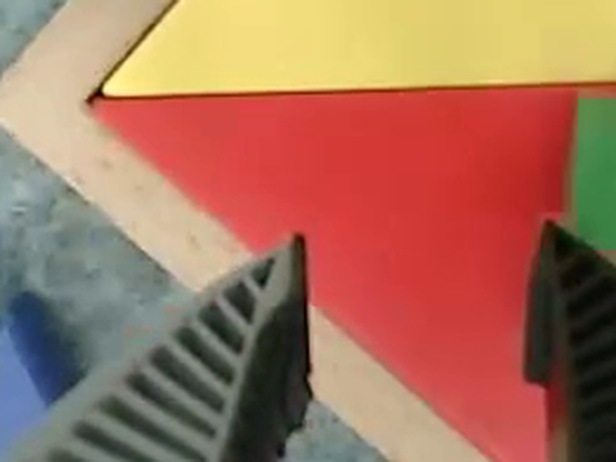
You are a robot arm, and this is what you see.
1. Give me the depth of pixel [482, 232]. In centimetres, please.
About 14 centimetres.
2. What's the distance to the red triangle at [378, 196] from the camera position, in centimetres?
About 14 centimetres.
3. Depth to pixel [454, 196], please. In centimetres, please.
About 14 centimetres.
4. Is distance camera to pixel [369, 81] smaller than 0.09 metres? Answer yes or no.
No.
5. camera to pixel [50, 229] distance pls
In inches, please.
About 6 inches.
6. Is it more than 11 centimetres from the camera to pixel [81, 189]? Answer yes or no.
Yes.
